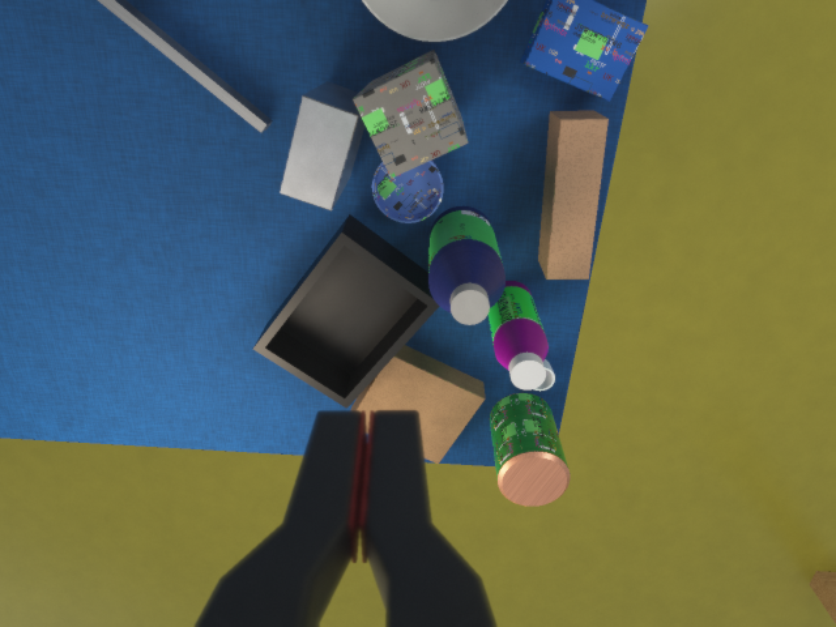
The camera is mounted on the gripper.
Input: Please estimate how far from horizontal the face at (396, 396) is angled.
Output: Approx. 0 degrees
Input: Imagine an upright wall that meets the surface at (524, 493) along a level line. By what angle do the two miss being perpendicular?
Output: Approx. 0 degrees
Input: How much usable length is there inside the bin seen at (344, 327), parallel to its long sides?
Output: Approx. 14.2 cm
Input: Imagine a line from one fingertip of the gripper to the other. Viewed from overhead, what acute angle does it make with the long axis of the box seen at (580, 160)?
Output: Approx. 89 degrees
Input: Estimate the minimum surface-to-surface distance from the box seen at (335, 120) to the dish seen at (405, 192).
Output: Approx. 2.2 cm
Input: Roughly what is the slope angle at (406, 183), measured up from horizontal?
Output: Approx. 0 degrees
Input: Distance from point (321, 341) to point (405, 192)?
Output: Approx. 19.1 cm
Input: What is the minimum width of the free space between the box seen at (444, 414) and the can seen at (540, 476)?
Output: Approx. 2.7 cm
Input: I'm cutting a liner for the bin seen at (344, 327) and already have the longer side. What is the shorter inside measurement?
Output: Approx. 10.0 cm
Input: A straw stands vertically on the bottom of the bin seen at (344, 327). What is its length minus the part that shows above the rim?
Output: Approx. 4.7 cm
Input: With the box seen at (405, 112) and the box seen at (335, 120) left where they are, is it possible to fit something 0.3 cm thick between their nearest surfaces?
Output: Yes
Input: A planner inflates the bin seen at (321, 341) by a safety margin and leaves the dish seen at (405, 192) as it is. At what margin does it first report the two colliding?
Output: Approx. 2.7 cm
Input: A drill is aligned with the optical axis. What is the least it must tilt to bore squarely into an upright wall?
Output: Approx. 63 degrees
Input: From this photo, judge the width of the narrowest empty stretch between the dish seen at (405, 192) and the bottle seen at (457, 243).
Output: Approx. 1.0 cm
